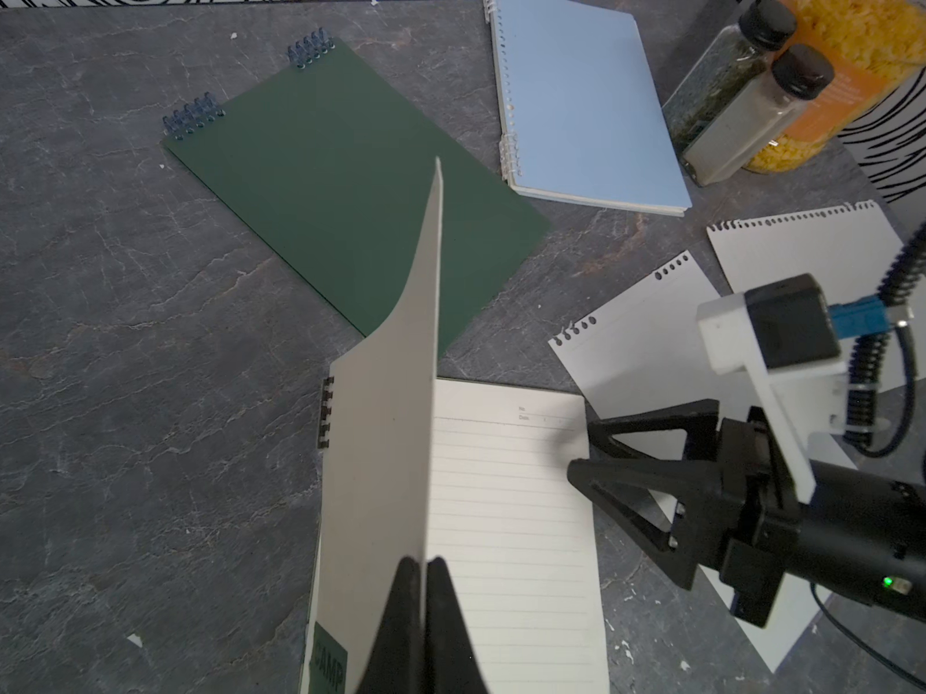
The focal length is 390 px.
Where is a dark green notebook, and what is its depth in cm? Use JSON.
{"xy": [317, 155], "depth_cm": 32.3}
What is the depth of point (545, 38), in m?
0.419
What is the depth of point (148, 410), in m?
0.240
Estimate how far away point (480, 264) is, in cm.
31.8
